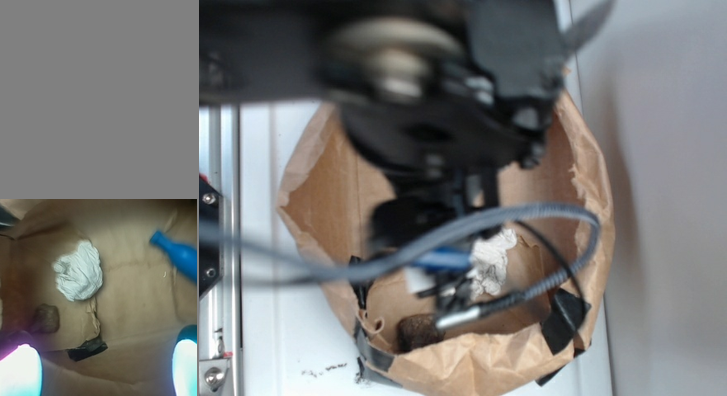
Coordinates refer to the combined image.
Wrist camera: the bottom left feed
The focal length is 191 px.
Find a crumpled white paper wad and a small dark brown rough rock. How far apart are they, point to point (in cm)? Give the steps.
Crumpled white paper wad: pixel (78, 271), depth ~ 19.8 cm
Small dark brown rough rock: pixel (45, 317), depth ~ 22.8 cm
Difference in the image plane ~ 6.9 cm
Depth difference = 22.8 - 19.8 = 3.0 cm
Distance = sqrt(difference in the image plane**2 + depth difference**2) = sqrt(6.9**2 + 3.0**2) = 7.5 cm
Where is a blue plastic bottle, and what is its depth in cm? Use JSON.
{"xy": [193, 264], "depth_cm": 21.1}
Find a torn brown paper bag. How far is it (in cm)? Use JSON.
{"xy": [132, 303], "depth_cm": 23.9}
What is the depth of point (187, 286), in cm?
23.1
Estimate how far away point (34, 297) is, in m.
0.240
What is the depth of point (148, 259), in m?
0.238
